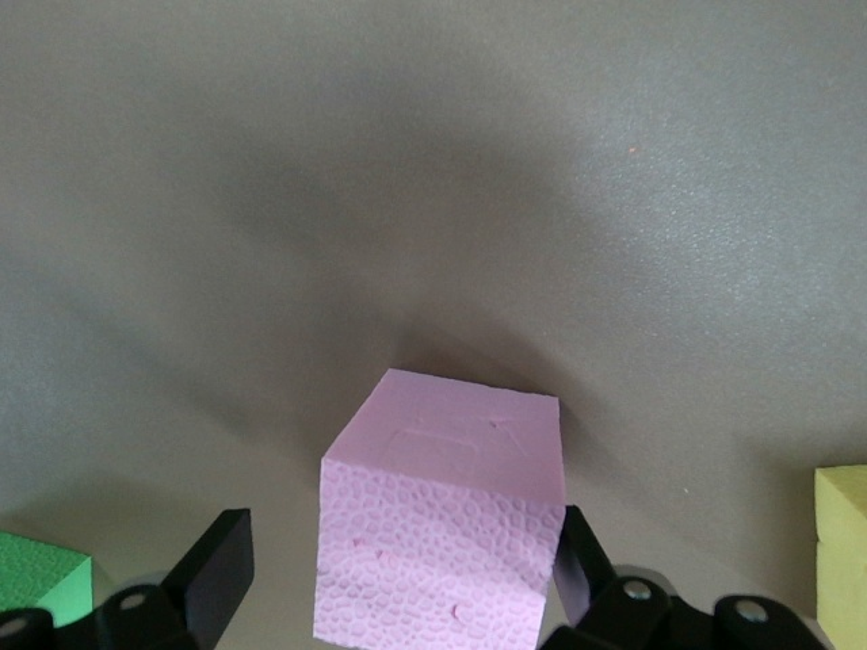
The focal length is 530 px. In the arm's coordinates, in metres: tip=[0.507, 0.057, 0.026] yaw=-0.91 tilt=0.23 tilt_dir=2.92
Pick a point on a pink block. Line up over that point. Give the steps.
Pink block: at (443, 493)
Going straight down, the gripper lands at: (402, 517)
Gap right in the image ~ 0.018 m
Gap up in the image ~ 0.031 m
Image right, in the arm's axes = (cos(yaw), sin(yaw)) = (cos(-0.91), sin(-0.91)) = (0.614, -0.790)
Image up, in the arm's axes = (-sin(yaw), cos(yaw)) = (0.790, 0.614)
Move = gap right * image right + gap up * image up = 0.018 * (0.614, -0.790) + 0.031 * (0.790, 0.614) = (0.036, 0.005) m
Goal = tip + move = (0.507, 0.057) + (0.036, 0.005) = (0.543, 0.062) m
Length of the move = sqrt(0.036**2 + 0.005**2) = 0.036 m
Lined up before the move (within 0.02 m)? 0.036 >= 0.02, so no
